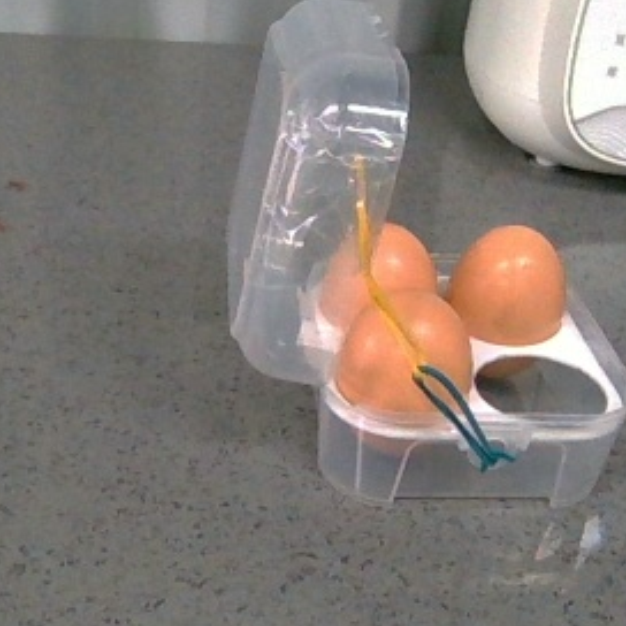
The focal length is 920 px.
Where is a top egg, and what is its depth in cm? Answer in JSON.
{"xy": [507, 288], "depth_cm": 31.1}
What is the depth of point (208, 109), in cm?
62.4
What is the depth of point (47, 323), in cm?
37.5
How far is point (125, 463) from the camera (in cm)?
30.2
